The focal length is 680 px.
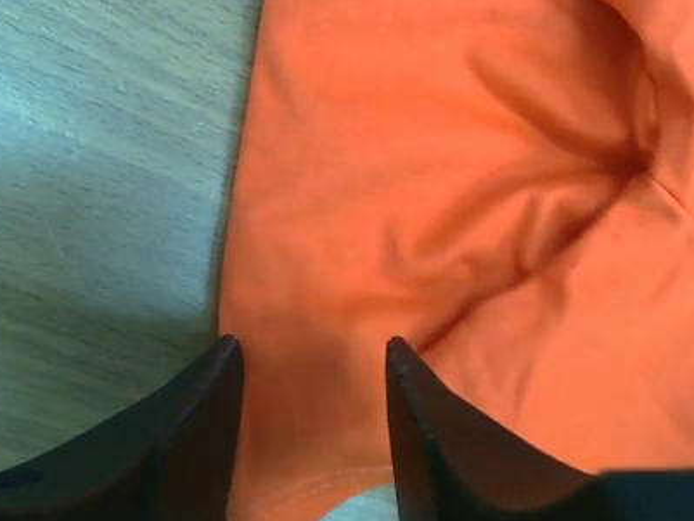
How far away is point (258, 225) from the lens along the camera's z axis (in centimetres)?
15.5

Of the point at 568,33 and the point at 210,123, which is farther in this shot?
the point at 568,33

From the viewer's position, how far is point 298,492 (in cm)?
15.4

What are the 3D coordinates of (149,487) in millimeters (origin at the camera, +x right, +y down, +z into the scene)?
(-23, 26, 77)

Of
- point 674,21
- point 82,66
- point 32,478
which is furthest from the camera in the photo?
point 674,21

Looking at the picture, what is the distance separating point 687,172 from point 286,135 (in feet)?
0.327

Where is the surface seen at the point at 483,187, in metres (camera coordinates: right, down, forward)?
(0.035, -0.018, 0.173)

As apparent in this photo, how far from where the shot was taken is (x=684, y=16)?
0.163m

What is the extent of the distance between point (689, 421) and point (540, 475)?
0.445 feet

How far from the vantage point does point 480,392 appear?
0.163 meters

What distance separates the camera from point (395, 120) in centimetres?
16.6

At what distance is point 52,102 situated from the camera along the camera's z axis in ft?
0.453

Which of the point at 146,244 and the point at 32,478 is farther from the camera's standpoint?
the point at 146,244

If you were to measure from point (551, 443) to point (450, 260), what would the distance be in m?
0.053

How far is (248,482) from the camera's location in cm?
15.2

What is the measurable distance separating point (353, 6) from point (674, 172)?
8.9cm

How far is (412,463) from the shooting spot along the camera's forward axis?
9.6 centimetres

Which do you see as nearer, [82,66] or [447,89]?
[82,66]

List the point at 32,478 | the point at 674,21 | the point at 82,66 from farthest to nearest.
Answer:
the point at 674,21, the point at 82,66, the point at 32,478

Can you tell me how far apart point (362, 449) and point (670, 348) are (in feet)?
0.295

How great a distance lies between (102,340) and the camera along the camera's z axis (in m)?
0.147

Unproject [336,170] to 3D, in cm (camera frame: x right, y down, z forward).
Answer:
(-0.2, -2.1, 16.0)

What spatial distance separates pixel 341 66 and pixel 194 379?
0.275 ft
